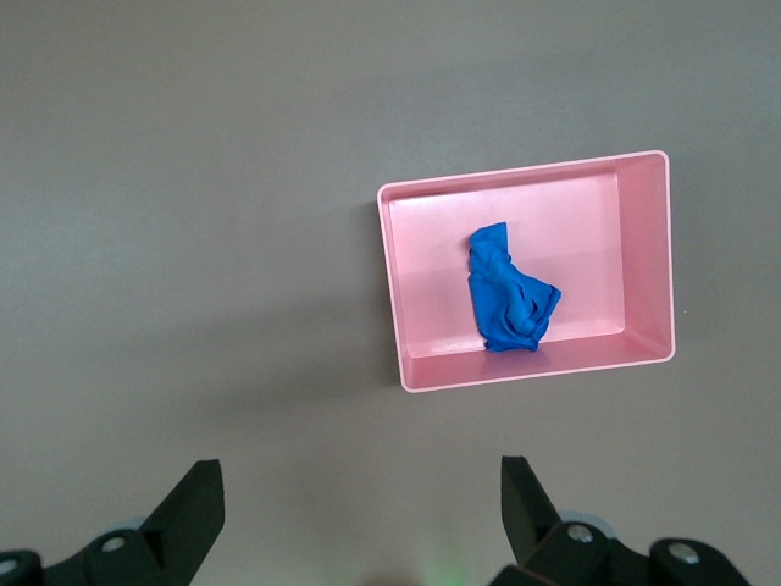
<question>How far is the blue material at (514, 304) beyond where the jaws currently end, along the gripper axis? (in mm) Digits only.</question>
<answer>396</answer>
<question>How far is the blue material at (514, 304) laterally from where the fingertips are? (in mm) Digits only. Positive means right.</question>
<answer>+157</answer>
